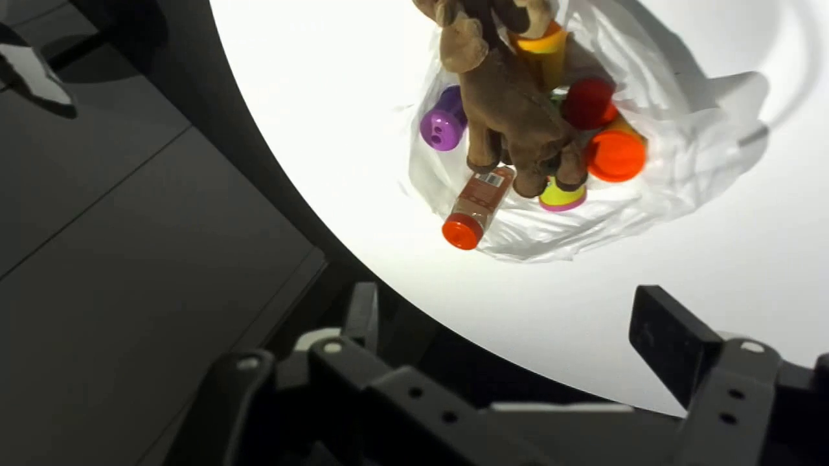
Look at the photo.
Q1. i wonder if the orange tub seen at (615, 156) is wider than 1 inch
A1. Yes.

Q2. At what distance from the camera does the table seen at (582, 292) appear in inches? No need to be exact. Answer in a sentence.
A2. That's 26 inches.

Q3. How much distance lies between the purple tub seen at (443, 124) and the yellow tub seen at (545, 58), point to point in inches? No need to be exact. Tell me briefly.
A3. roughly 5 inches

